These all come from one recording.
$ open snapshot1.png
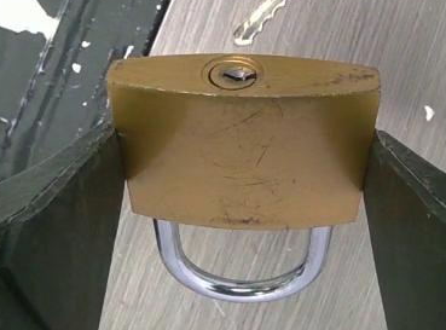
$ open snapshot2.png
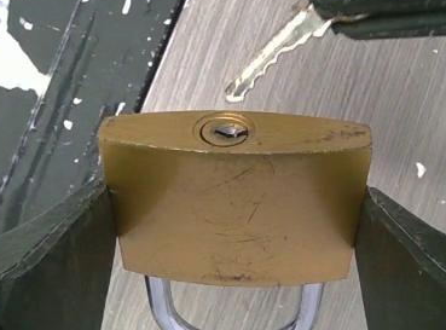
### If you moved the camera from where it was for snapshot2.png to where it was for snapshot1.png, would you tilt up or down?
Down

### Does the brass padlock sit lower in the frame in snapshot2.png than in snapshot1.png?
Yes

